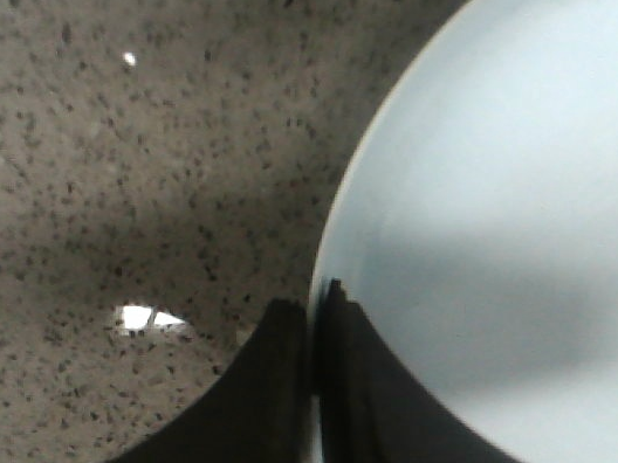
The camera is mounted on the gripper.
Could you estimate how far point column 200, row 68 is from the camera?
13.5 centimetres

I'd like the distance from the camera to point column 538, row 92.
13.3 centimetres

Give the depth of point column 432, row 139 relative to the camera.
13.4 centimetres

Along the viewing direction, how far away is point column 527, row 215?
14.0 centimetres

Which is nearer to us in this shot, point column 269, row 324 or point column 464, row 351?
point column 269, row 324

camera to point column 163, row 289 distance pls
14.3 centimetres

